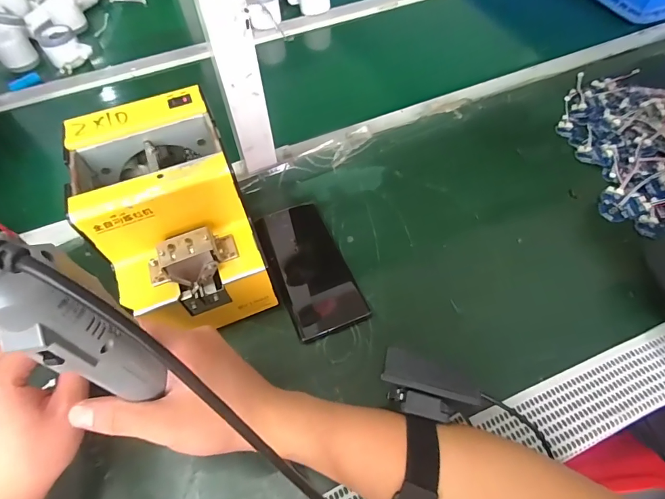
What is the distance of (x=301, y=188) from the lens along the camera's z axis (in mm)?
484

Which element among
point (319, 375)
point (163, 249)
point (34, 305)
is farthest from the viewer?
point (319, 375)

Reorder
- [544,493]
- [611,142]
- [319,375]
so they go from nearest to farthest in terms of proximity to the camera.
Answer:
[544,493]
[319,375]
[611,142]

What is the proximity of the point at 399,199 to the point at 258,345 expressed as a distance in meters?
0.240

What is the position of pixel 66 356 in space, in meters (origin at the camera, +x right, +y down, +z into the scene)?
(-0.121, 0.049, 0.175)

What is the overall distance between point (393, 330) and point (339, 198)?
0.593ft

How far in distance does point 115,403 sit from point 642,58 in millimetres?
835

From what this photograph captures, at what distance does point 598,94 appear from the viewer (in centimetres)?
54.2

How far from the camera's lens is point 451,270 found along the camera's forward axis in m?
0.412

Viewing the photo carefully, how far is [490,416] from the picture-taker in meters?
0.321

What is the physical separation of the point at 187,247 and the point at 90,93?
676 mm

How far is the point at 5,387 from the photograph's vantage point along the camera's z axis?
0.250 m

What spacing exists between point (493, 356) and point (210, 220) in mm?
288

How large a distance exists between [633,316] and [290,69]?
2.390 ft

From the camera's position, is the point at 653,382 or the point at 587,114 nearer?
the point at 653,382

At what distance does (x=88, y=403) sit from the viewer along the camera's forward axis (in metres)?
0.237

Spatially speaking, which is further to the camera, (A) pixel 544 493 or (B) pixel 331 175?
(B) pixel 331 175

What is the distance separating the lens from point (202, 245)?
31.7 centimetres

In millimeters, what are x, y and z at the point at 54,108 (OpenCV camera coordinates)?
(-539, -272, 744)

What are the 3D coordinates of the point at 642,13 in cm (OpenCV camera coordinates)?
(53.0, -40.1, 65.4)

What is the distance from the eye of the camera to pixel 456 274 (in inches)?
16.09

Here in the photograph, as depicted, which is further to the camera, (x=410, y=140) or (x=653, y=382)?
(x=410, y=140)

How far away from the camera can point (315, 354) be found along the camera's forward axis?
1.198ft
